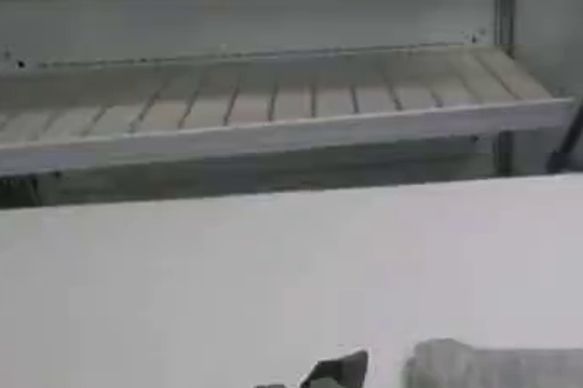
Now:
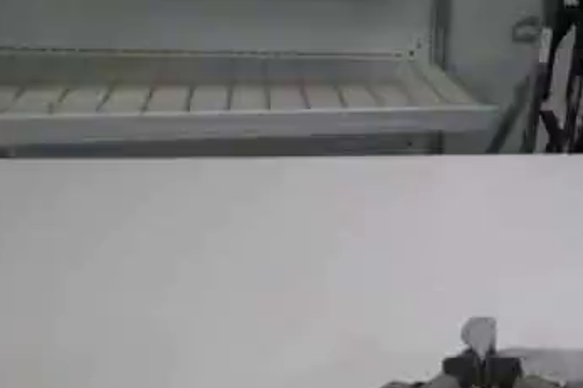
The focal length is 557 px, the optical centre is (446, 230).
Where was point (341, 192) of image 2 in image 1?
[383, 242]
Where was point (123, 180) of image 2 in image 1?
[116, 235]
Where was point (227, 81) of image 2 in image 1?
[270, 87]
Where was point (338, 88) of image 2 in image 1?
[392, 87]
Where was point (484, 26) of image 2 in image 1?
[557, 3]
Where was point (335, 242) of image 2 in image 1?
[369, 329]
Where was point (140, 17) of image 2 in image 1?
[183, 22]
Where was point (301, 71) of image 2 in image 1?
[352, 69]
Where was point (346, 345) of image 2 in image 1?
out of view
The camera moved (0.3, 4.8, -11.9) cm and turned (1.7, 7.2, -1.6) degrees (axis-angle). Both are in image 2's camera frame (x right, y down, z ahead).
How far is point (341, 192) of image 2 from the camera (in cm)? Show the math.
In image 1: (383, 242)
Lens distortion: small
With the camera's turn undone = (383, 242) rotated by (-1.7, -7.2, 1.6) degrees = (310, 256)
Shift in y = 256 − 192 = 64 px
Pixels from centre = 256 − 230 = 26 px
Depth = (focal length × move down − pixels from centre × move ahead) ÷ shift = (557 × 4.8 − 26 × (-11.9)) ÷ 64 = (2673.6 − (-309.4)) ÷ 64 = 2983 ÷ 64 = 46.6 cm
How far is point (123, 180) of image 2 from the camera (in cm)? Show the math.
In image 1: (116, 235)
Lens distortion: small
With the camera's turn undone = (116, 235) rotated by (-1.7, -7.2, 1.6) degrees = (13, 242)
Shift in x = 13 − 123 = -110 px
Pixels from centre = 13 − 446 = -433 px
Depth = (focal length × move right − pixels from centre × move ahead) ÷ shift = (557 × 0.3 − (-433) × (-11.9)) ÷ (-110) = (167.1 − 5152.7) ÷ (-110) = -4985.6 ÷ (-110) = 45.3 cm
